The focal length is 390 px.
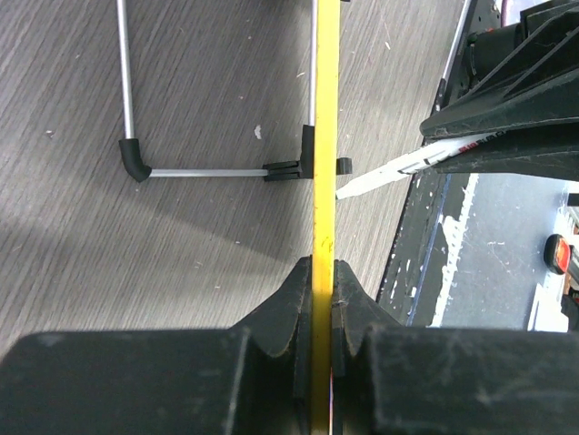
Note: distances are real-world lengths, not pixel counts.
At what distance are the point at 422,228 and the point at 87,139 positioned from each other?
339mm

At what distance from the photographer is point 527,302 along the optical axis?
0.643 m

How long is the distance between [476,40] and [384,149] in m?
0.209

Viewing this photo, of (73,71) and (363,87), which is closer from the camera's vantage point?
(73,71)

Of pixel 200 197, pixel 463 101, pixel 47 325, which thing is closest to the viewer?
pixel 463 101

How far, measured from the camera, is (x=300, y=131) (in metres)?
0.322

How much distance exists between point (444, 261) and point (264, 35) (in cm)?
32.9

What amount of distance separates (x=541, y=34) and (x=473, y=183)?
1.199ft

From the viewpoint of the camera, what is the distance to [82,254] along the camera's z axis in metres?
0.231

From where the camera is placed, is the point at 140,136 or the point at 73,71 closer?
the point at 73,71

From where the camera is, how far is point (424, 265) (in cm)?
43.9

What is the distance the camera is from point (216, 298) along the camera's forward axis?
0.283 meters

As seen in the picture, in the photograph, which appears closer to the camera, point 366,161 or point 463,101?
point 463,101

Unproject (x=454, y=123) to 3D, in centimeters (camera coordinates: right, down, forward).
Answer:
(7.3, -4.2, 16.8)

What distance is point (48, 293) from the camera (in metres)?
0.222

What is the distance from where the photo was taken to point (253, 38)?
11.45 inches

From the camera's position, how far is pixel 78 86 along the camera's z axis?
0.226 m

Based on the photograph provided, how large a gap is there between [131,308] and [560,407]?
25.3 cm

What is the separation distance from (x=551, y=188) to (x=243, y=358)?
833 millimetres

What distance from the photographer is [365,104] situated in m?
0.370

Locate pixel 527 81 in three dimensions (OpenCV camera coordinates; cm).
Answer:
(9.9, -5.7, 15.5)

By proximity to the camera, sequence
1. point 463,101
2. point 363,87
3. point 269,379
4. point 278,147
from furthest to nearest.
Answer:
1. point 363,87
2. point 278,147
3. point 463,101
4. point 269,379

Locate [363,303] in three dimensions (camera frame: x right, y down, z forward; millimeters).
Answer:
(19, 21, 96)
